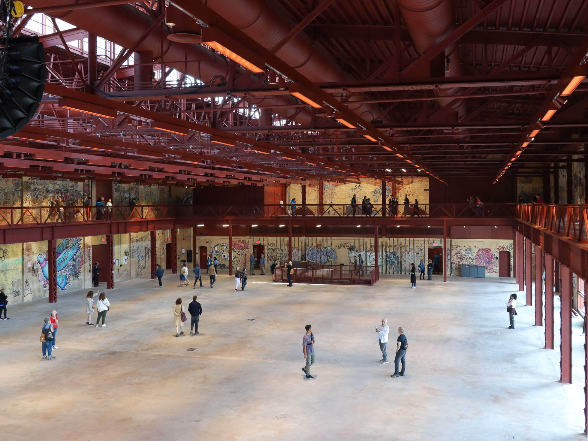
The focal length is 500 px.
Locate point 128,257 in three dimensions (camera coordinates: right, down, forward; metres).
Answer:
(-11.97, 2.69, 36.21)

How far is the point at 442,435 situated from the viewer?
10.4m

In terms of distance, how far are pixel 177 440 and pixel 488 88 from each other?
13074mm

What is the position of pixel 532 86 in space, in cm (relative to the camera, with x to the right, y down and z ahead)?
(666, -376, 1399)

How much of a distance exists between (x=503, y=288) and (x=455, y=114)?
19.4m

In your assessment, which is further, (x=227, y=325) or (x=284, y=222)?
(x=284, y=222)

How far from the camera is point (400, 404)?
39.8 ft

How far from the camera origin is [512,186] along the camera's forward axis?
129ft

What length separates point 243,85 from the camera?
8885 millimetres

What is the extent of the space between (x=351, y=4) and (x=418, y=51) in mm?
1407

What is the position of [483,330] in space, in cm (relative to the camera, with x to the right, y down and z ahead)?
(742, 430, 1966)

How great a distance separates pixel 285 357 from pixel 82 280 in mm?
20722

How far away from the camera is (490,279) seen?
115 feet

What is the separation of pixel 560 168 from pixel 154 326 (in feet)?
78.9

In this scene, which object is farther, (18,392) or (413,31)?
(18,392)

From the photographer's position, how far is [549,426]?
10879 millimetres

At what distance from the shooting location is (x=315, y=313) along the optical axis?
23.2m

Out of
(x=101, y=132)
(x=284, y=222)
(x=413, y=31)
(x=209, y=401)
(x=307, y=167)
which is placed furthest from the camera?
(x=284, y=222)

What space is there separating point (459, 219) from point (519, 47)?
22.8 meters

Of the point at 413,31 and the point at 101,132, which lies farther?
the point at 101,132

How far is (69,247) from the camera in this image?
30.6 metres

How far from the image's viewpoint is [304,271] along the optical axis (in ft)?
113

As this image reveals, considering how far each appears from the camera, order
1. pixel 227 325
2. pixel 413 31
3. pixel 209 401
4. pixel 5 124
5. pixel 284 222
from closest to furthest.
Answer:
pixel 5 124
pixel 413 31
pixel 209 401
pixel 227 325
pixel 284 222
